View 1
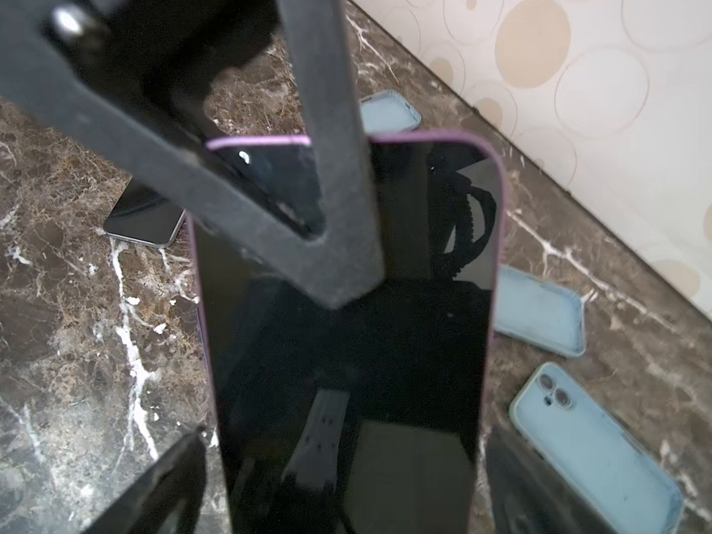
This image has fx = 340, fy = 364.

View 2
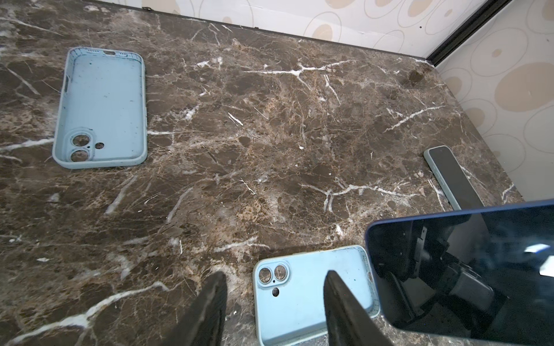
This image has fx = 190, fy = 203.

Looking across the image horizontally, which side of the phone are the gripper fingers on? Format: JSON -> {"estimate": "left"}
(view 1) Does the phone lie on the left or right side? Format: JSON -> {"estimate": "left"}
